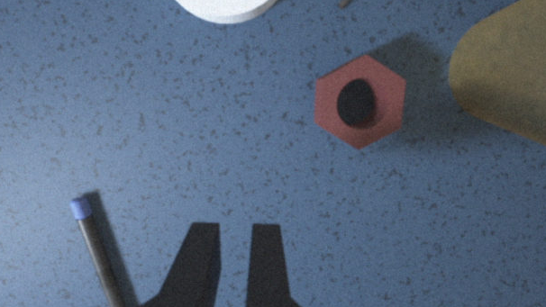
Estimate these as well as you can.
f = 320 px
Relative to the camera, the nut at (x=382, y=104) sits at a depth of sixteen centimetres.
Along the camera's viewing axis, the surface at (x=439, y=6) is sixteen centimetres out.
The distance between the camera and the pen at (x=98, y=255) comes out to eighteen centimetres.
